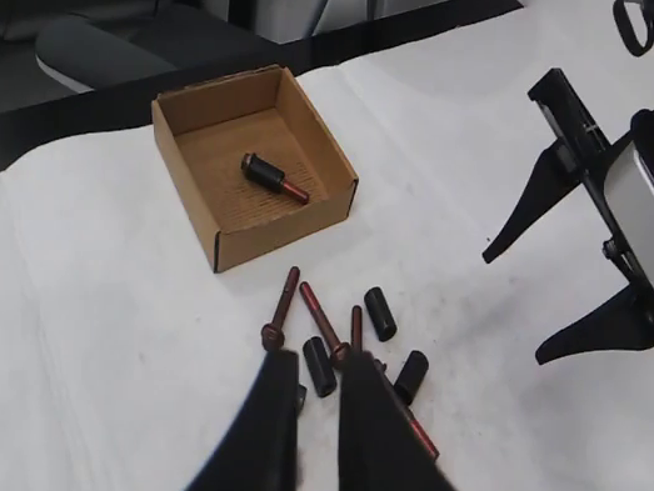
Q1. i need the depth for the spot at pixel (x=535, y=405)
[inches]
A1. Approx. 17.4 inches.

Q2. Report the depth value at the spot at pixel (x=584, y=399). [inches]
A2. Approx. 17.8 inches.

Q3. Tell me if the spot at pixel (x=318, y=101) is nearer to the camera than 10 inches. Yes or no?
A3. No.

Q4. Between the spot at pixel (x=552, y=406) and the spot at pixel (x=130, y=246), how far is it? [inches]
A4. Approx. 13.0 inches.

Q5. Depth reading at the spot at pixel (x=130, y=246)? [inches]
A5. Approx. 18.7 inches.

